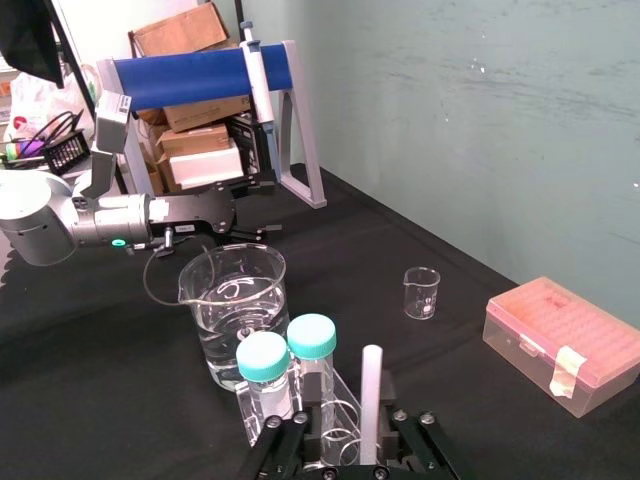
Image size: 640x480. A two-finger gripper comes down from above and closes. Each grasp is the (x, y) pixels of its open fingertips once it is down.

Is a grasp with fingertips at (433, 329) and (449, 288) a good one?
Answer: No

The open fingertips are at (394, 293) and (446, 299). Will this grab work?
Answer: Yes

